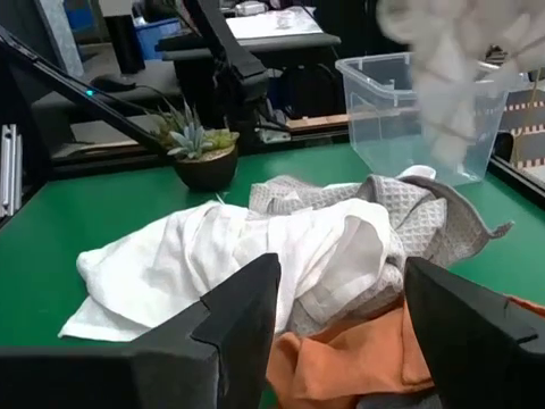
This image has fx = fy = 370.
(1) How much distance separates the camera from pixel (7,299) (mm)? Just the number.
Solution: 418
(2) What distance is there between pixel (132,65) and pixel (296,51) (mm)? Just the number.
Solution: 594
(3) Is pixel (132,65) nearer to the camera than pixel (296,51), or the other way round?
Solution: pixel (296,51)
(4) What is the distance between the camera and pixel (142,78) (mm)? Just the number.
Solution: 1104
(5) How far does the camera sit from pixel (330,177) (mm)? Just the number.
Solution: 579
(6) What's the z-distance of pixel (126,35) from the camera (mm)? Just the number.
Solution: 1210
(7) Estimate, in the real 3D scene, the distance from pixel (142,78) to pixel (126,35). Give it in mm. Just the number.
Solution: 219
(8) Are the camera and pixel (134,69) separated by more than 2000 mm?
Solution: No
